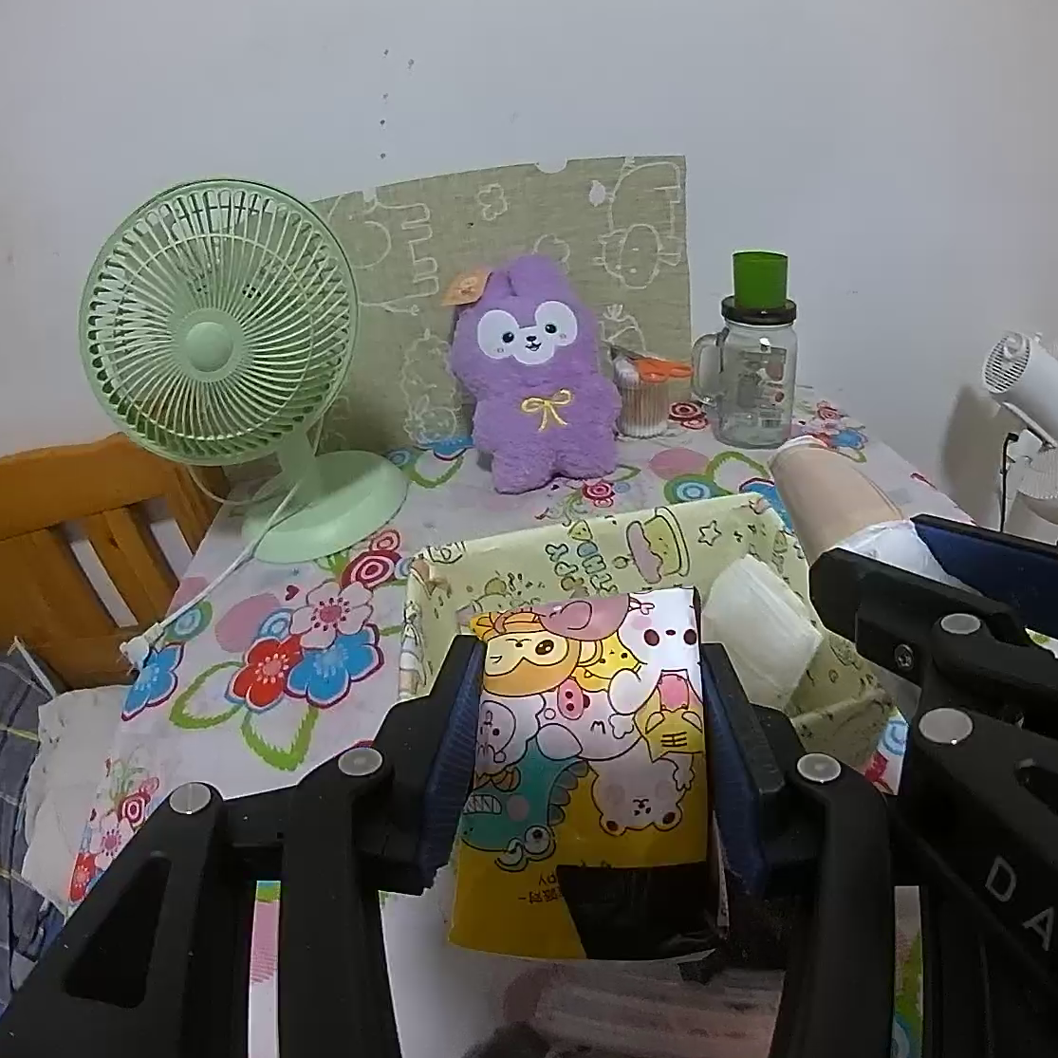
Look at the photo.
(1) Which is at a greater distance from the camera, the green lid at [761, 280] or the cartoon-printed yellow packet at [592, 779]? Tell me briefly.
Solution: It's the green lid.
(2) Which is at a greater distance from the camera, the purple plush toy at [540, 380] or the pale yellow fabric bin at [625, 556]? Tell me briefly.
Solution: It's the purple plush toy.
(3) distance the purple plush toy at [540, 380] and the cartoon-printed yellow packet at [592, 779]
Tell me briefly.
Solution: Around 43.7 cm.
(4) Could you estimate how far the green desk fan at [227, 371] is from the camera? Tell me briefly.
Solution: Estimated at 33.3 cm.
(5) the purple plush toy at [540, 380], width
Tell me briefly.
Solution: The purple plush toy at [540, 380]: about 12.8 cm.
